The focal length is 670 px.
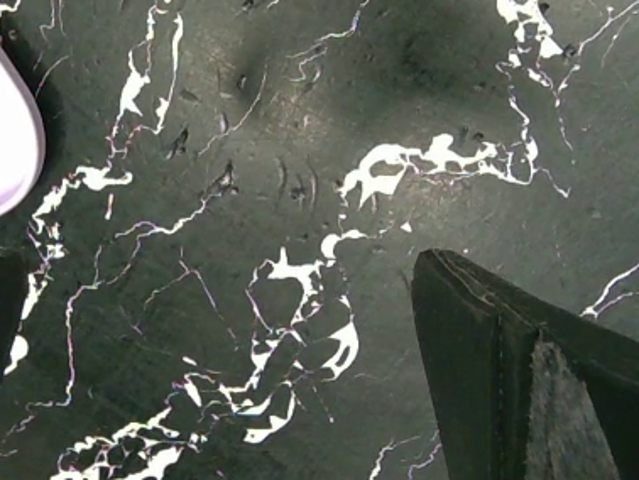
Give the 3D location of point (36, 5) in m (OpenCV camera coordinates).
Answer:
(-0.100, -0.082, 0.220)

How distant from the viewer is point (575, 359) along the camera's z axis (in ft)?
0.289

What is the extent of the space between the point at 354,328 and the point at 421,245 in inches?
1.74

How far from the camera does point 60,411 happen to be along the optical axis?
0.304 meters

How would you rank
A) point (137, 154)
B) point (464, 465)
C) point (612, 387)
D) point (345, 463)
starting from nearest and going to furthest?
point (612, 387), point (464, 465), point (137, 154), point (345, 463)

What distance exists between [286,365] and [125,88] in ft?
0.416

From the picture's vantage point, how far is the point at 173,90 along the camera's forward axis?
228 mm

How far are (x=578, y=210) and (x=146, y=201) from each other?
0.153 m

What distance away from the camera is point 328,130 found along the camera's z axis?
22.8cm

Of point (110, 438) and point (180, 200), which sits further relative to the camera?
point (110, 438)

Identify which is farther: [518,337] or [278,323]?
[278,323]

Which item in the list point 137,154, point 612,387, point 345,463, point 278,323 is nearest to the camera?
point 612,387

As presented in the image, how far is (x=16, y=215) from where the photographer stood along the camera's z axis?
0.260 m

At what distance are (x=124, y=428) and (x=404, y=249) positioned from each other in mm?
157

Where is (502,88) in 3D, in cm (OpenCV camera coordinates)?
(5.8, -4.8, 21.5)

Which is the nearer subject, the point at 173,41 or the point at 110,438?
the point at 173,41

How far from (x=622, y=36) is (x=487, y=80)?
0.040 meters

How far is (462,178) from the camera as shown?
23.0 centimetres

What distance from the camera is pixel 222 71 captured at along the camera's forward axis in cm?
22.3

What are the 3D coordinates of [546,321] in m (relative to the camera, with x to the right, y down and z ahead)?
(0.033, 0.012, 0.103)

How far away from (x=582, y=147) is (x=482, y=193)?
0.034m

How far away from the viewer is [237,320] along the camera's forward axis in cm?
26.8

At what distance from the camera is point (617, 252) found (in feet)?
0.771
